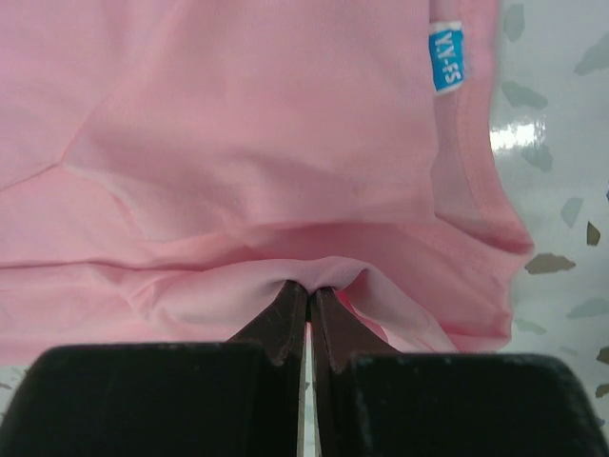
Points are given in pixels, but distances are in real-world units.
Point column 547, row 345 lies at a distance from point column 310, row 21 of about 8 inches.
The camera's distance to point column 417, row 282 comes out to 7 inches.
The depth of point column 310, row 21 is 6 inches.
